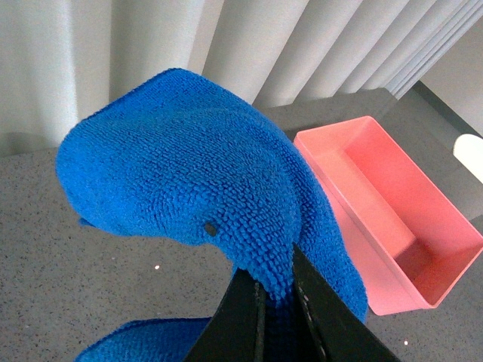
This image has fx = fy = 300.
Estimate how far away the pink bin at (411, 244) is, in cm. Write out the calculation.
Real span: about 36.2 cm
Edge pixels: (355, 119), (440, 302)
Span in the image = sqrt((440 - 355)^2 + (302 - 119)^2) = 202 px
Distance = focal length * real span / span in the image = 300 * 36.2 / 202 = 53.8 cm
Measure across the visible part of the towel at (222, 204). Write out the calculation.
Real span: about 14.8 cm
Edge pixels: (97, 112), (366, 310)
Span in the image = sqrt((366 - 97)^2 + (310 - 112)^2) = 334 px
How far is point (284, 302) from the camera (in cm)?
7.5
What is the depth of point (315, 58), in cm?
62.6
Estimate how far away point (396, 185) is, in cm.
62.1
